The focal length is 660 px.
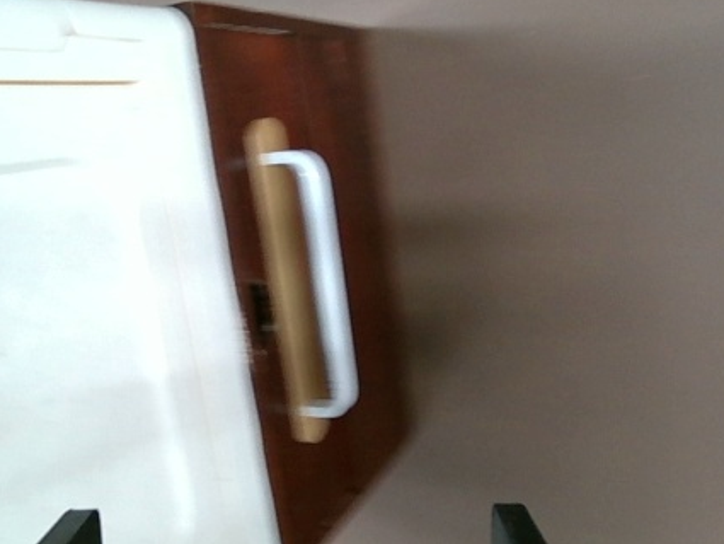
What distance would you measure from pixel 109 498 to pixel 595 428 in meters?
0.366

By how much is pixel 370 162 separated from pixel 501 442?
254 millimetres

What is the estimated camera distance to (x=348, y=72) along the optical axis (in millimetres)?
485

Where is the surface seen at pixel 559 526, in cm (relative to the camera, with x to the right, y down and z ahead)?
(16.3, 21.0, 54.8)

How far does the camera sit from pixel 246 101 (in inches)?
14.89

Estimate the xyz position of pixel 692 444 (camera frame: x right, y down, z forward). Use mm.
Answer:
(239, 124, 482)

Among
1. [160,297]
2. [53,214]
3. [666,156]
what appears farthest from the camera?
[666,156]

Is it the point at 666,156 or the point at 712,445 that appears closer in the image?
the point at 666,156

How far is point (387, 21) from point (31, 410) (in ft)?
1.238

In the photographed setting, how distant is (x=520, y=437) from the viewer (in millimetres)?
543

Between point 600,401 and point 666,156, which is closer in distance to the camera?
point 666,156

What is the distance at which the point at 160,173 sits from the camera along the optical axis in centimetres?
32.0

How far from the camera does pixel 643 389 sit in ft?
1.600

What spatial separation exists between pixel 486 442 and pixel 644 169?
0.831ft

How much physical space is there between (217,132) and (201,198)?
39 millimetres

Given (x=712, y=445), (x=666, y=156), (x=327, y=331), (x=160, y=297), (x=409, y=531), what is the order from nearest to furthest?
(x=160, y=297), (x=327, y=331), (x=666, y=156), (x=712, y=445), (x=409, y=531)

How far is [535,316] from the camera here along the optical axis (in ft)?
1.674

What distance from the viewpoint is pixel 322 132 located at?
453 mm

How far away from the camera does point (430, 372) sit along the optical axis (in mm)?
566

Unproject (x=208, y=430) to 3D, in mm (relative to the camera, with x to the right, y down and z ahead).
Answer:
(-82, 85, 350)

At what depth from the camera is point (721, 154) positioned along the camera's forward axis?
42.7 centimetres

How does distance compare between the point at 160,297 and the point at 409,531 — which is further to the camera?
the point at 409,531

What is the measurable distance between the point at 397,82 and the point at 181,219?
245mm
